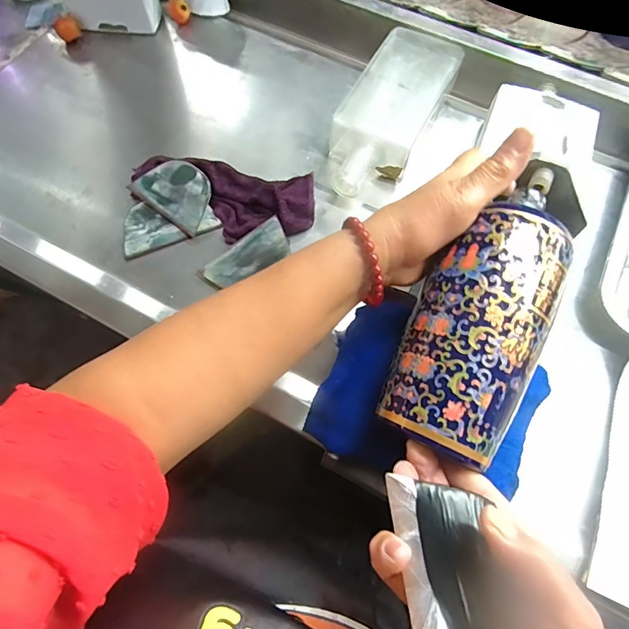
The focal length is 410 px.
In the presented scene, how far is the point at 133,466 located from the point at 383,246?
0.189 meters

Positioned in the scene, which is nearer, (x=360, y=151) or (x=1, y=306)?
(x=360, y=151)

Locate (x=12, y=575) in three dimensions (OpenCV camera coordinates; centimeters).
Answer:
(-11.9, 10.3, 16.2)

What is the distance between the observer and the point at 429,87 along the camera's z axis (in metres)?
0.444

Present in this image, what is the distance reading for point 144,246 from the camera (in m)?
0.409

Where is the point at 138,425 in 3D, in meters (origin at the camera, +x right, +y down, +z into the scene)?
(-0.098, 0.062, 0.229)

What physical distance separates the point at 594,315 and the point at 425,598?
324mm

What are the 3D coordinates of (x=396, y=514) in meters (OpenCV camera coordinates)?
(0.045, 0.109, 0.226)

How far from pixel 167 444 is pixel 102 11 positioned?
56.6 cm

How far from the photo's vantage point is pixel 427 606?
200 mm

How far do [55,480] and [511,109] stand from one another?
0.501 metres

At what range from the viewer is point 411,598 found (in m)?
0.204

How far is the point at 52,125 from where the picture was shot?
0.548m

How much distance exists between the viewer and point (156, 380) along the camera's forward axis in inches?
9.08

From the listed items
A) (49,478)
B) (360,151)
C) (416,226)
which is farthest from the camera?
(360,151)

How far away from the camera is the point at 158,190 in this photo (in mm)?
419

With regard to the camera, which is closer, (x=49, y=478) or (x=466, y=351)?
(x=49, y=478)

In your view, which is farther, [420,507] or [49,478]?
[420,507]

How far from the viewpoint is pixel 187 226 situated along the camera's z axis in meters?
0.414

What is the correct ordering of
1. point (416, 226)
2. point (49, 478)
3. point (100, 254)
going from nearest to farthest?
point (49, 478) < point (416, 226) < point (100, 254)

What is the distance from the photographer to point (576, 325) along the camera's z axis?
1.350ft

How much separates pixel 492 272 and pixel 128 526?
24.3 centimetres

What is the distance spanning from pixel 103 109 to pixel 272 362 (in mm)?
519
